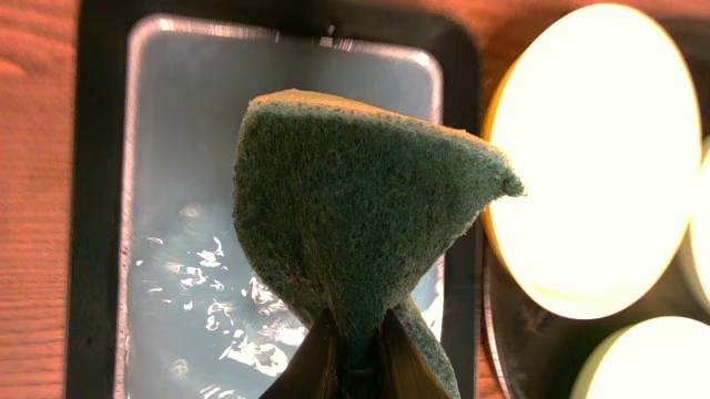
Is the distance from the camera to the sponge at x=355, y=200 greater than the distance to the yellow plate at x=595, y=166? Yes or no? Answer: No.
